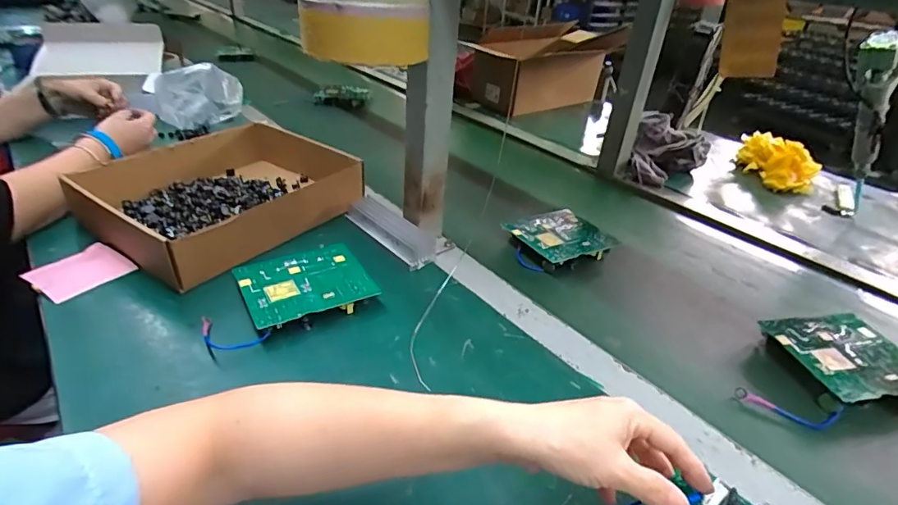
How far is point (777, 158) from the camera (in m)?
0.908
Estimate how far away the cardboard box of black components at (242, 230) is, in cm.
64.5
